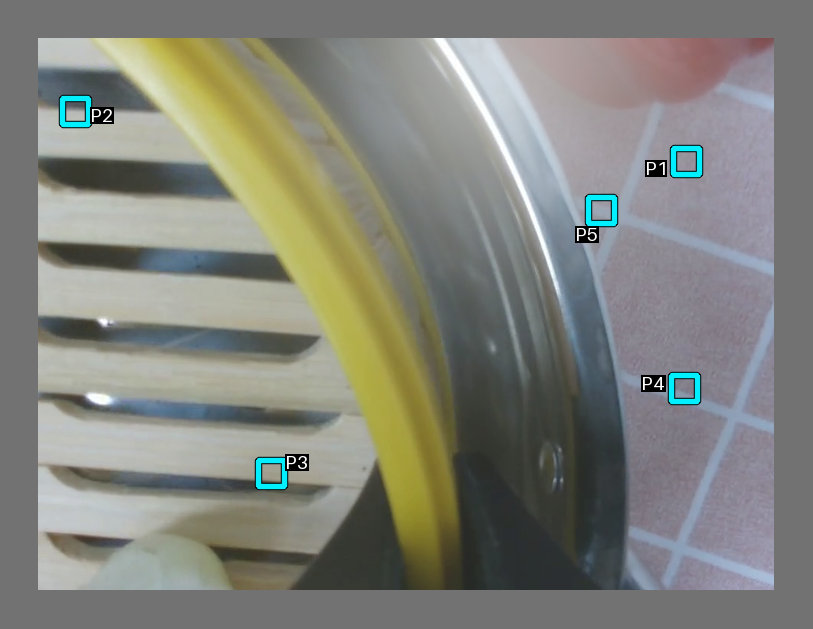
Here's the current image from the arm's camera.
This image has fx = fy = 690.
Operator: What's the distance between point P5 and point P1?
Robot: Roughly 2.4 cm in a straight line.
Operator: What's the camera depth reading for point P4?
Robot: It's 18.1 cm away.
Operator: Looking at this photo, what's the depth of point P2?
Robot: 13.4 cm, roughly.
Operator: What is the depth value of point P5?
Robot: 17.9 cm.
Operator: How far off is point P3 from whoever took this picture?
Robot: The camera is 15.0 cm from point P3.
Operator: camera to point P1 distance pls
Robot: The depth is 17.7 cm.
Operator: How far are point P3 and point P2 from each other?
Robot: About 8.2 cm apart.
